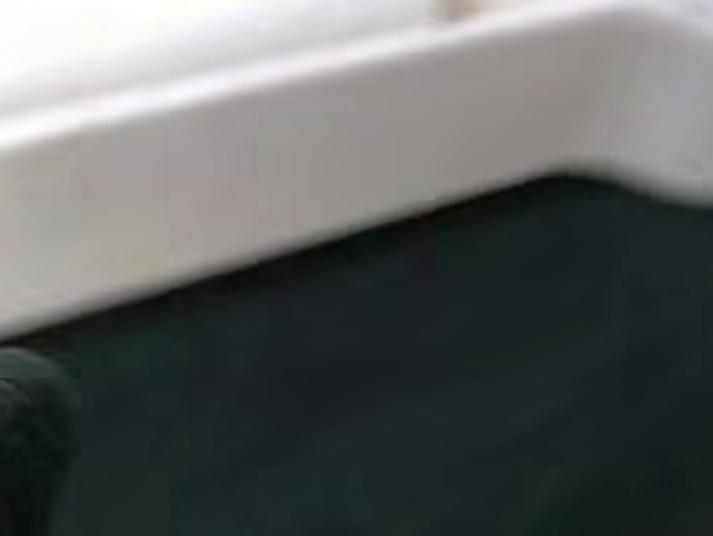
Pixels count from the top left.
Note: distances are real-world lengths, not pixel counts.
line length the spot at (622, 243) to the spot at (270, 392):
7.7 cm
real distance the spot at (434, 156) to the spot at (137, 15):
5.7 cm
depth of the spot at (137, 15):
19.7 cm
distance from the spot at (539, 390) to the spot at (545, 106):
5.1 cm
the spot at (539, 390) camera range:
19.6 cm
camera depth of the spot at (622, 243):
21.9 cm
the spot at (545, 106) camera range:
20.6 cm
